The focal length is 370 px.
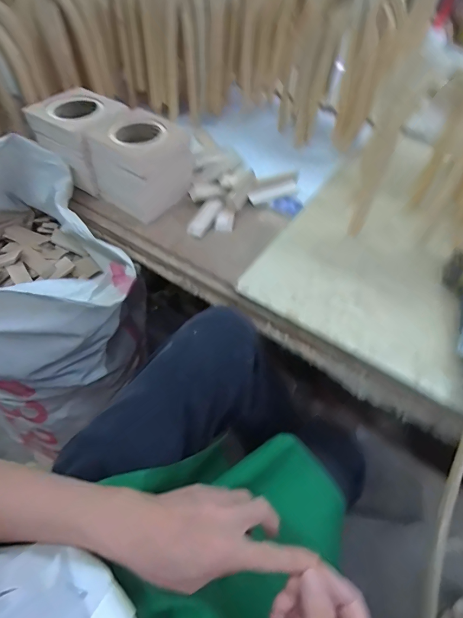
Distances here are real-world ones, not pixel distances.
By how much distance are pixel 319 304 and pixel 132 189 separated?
36.2 centimetres

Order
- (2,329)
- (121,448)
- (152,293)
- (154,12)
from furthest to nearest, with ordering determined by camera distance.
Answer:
1. (152,293)
2. (154,12)
3. (2,329)
4. (121,448)

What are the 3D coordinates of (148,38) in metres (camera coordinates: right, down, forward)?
(-0.174, -0.568, 0.746)

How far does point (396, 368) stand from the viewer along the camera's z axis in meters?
0.473

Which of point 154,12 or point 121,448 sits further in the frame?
point 154,12

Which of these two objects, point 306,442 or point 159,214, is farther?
point 159,214

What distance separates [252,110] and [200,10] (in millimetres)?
240

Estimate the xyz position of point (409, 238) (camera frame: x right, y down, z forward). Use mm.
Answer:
(282, -113, 590)

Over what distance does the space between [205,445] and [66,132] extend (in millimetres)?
550

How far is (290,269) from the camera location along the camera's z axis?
56.4cm

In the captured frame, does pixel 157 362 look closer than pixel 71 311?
Yes

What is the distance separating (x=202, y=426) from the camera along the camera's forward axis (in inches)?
16.38

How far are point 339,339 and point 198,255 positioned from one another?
256mm

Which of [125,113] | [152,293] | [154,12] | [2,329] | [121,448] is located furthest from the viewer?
[152,293]

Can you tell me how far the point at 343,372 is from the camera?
1.718 ft

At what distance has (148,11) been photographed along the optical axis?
707 millimetres

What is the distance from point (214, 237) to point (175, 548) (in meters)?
0.459

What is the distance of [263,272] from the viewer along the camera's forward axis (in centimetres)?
56.4

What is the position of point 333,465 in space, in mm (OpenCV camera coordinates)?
(150, 232, 558)

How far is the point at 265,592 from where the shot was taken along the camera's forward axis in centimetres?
33.0

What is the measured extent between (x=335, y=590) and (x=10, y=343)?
0.510m

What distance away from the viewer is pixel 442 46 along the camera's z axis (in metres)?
1.007

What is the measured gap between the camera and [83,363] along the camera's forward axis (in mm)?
664
